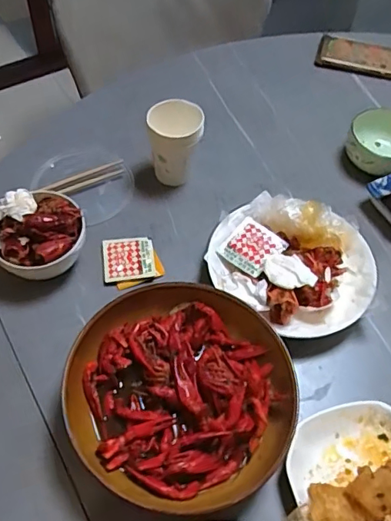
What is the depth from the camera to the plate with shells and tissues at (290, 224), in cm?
62.0
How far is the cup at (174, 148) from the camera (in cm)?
70.0
